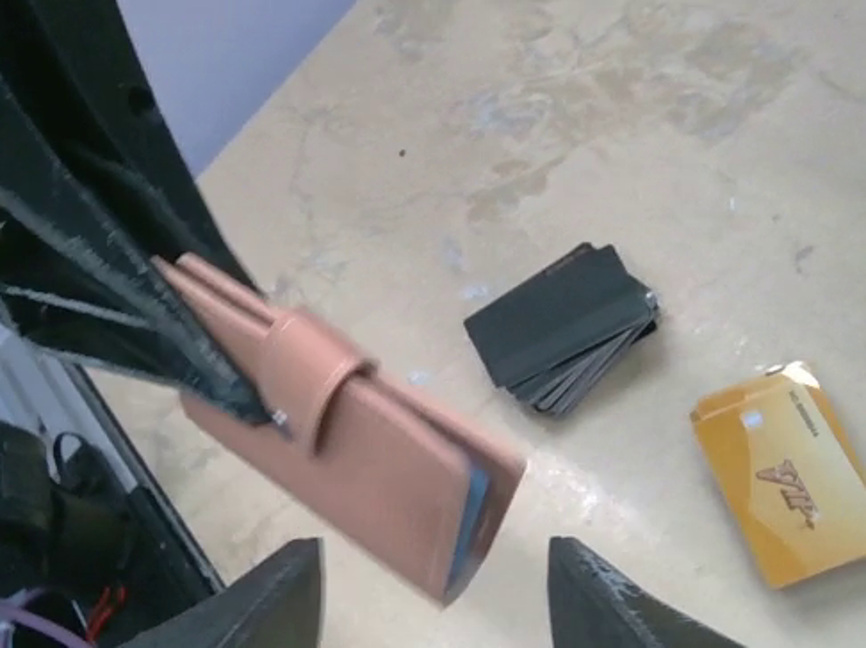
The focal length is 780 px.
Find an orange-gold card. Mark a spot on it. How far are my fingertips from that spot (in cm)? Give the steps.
Where the fingertips would meet: at (432, 560), depth ≈ 14.8 cm
Orange-gold card: at (781, 458), depth ≈ 34.8 cm
Forward = object depth − fingertip depth = 34.8 − 14.8 = 20.0 cm
Right of the fingertips ≈ 15.5 cm
Down from the fingertips ≈ -1.0 cm
Straight-line distance = √(forward² + right² + down²) = √(20.0² + 15.5² + (-1.0)²) = 25.3 cm
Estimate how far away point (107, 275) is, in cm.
18.6
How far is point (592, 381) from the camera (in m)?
0.430
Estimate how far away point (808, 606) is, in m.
0.347
